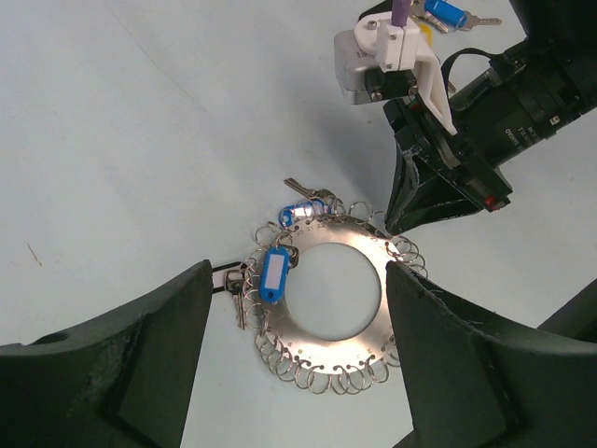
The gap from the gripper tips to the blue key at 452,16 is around 369 mm.
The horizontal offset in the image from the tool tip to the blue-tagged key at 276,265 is 19 mm left.
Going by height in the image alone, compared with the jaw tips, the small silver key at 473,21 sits higher.
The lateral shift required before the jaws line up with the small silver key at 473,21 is 189 mm right.
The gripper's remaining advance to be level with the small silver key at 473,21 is 338 mm.
